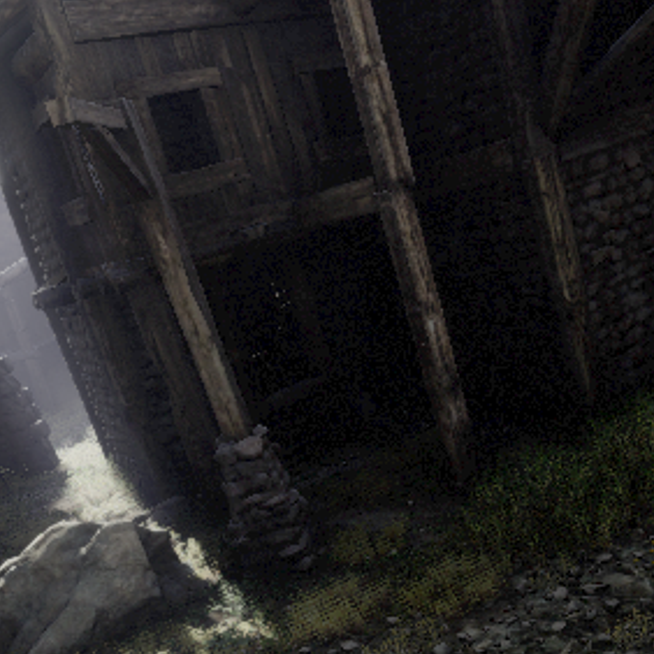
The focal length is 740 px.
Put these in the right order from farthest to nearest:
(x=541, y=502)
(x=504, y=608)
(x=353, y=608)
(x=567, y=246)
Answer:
(x=567, y=246)
(x=541, y=502)
(x=353, y=608)
(x=504, y=608)

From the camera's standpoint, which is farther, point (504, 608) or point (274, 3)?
point (274, 3)

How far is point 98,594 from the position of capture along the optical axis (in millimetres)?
7691

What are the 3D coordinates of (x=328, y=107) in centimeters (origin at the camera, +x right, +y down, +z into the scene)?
(15, -367, 1393)

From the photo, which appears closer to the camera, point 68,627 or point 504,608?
point 504,608

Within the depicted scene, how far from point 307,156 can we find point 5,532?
8.26 m

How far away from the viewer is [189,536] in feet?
33.3

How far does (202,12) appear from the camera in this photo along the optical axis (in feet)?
35.1

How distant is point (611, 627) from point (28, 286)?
2874 centimetres

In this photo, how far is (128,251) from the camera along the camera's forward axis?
33.6ft

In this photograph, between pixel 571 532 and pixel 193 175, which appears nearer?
pixel 571 532

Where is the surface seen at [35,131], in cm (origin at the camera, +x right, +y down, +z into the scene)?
(-389, -255, 1168)

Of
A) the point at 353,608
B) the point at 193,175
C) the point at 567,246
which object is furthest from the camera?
the point at 193,175

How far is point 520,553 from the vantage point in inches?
273

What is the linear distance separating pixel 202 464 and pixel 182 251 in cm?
335

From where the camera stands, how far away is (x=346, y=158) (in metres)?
11.6

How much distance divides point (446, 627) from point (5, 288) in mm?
25747

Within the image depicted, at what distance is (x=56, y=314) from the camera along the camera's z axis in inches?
568

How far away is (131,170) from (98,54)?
9.91 ft

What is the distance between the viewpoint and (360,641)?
653cm

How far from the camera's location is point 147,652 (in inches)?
274

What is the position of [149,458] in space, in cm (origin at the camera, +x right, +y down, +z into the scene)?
(-277, 219, 1228)

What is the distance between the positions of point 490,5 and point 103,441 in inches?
395
